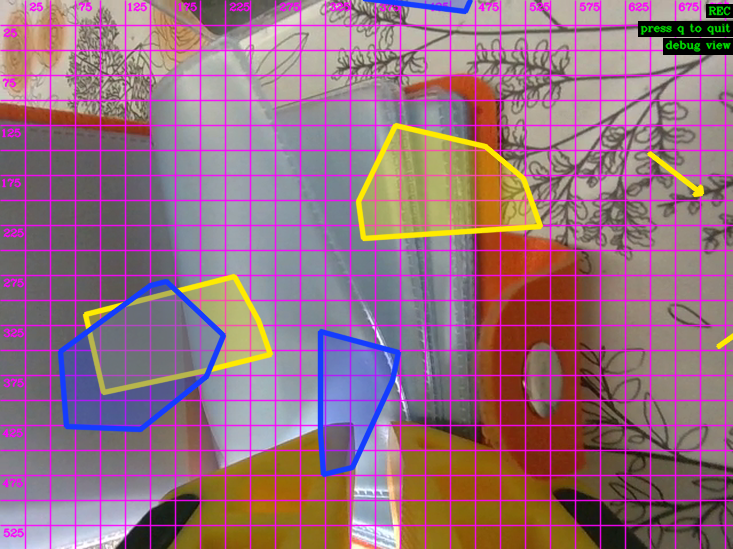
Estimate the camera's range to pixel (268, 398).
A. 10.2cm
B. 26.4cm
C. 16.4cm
A
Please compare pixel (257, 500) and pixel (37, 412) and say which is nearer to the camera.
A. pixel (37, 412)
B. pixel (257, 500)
B
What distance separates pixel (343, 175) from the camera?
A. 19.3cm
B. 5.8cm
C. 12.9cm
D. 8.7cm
D
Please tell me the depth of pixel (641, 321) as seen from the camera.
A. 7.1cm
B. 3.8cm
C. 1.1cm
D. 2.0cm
A
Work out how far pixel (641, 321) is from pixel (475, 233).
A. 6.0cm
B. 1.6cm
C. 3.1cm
C
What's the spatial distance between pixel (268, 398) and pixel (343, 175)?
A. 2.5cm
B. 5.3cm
B
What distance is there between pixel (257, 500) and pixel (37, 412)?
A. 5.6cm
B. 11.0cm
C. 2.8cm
A
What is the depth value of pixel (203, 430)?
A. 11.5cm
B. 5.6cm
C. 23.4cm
A
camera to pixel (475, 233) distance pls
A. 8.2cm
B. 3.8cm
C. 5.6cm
A
